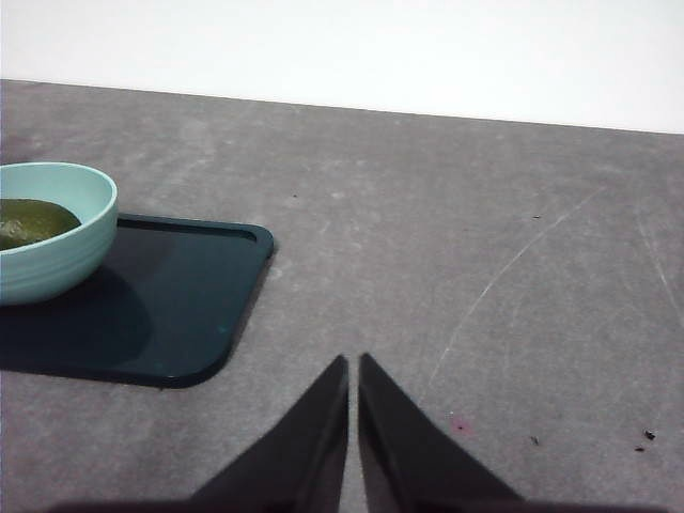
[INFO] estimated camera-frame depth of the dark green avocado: 285 mm
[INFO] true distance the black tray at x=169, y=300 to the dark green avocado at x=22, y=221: 94 mm
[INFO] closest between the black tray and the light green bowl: The light green bowl
